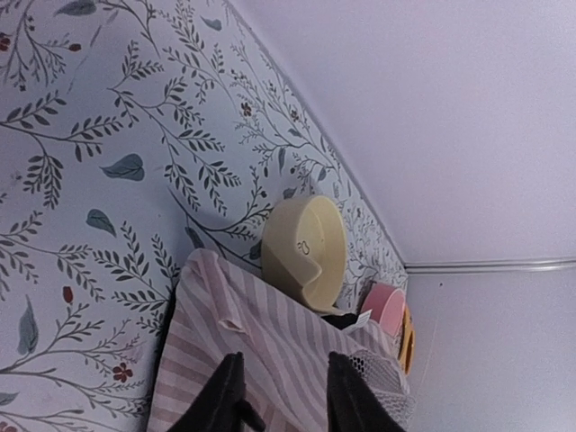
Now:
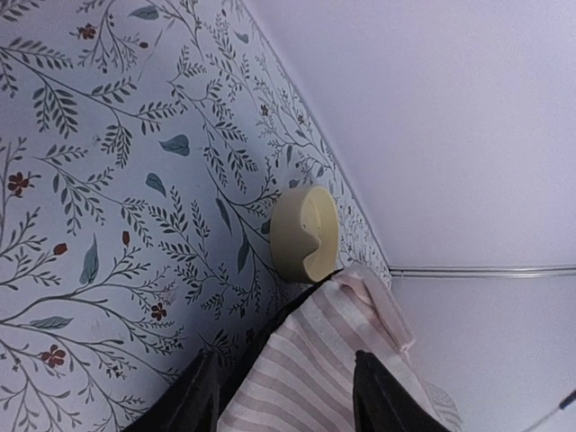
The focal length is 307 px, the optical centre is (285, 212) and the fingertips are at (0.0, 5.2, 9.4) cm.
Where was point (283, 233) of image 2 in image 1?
[276, 257]
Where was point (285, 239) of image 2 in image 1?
[279, 265]
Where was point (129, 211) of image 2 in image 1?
[67, 261]
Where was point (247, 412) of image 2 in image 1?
out of view
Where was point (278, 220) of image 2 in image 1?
[270, 242]
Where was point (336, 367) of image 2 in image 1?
out of view
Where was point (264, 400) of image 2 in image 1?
out of view
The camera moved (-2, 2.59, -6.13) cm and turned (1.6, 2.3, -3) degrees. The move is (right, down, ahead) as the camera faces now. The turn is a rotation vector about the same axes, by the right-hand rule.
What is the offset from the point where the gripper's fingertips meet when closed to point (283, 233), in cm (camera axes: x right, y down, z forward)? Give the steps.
Match in image 1: (276, 257)
Lens distortion: small
Corrected for the turn = (276, 257) rotated by (-1.6, -2.3, 3) degrees = (261, 265)
Shift in y = 265 - 233 = 32 px
Pixels from centre = 265 - 212 = 53 px
Depth = (focal length · move down - pixels from centre · move ahead) / shift = (307 · 2.59 - 53 · (-6.13)) / 32 = (795.13 - (-324.89)) / 32 = 1120.02 / 32 = 35.0 cm
Right of the camera = (x - centre x) · depth / focal length = (283 - 285) · 35.0 / 307 = -0.2 cm
Down from the camera = (y - centre y) · depth / focal length = (233 - 212) · 35.0 / 307 = 2.4 cm
Offset = (right, down, depth) - fingertips = (-0.2, 2.4, 35.0) - (0.0, 5.2, 9.4) = (-0.2, -2.8, 25.6) cm
Is that point where the fingertips would close? no
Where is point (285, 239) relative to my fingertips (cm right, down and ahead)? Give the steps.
Match in image 1: (279, 265)
Lens distortion: small
Corrected for the turn = (279, 265) rotated by (-1.6, -2.3, 3) degrees = (264, 273)
Shift in y = 273 - 239 = 34 px
Pixels from centre = 273 - 212 = 61 px
Depth = (focal length · move down - pixels from centre · move ahead) / shift = (307 · 2.59 - 61 · (-6.13)) / 34 = (795.13 - (-373.93)) / 34 = 1169.06 / 34 = 34.4 cm
Right of the camera = (x - centre x) · depth / focal length = (285 - 285) · 34.4 / 307 = 0.0 cm
Down from the camera = (y - centre y) · depth / focal length = (239 - 212) · 34.4 / 307 = 3.0 cm
Offset = (right, down, depth) - fingertips = (0.0, 3.0, 34.4) - (0.0, 5.2, 9.4) = (0.0, -2.2, 25.0) cm
Is that point where the fingertips would close? no
